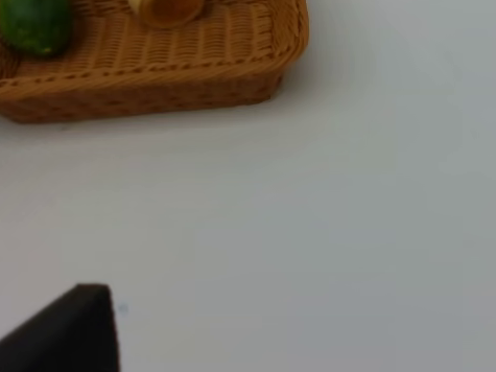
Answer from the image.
After going 0.3 m forward, am I still short of the light tan wicker basket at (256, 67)?

Yes

Does the light tan wicker basket appear on the left or right relative to the tool tip? Tell me briefly.

Left!

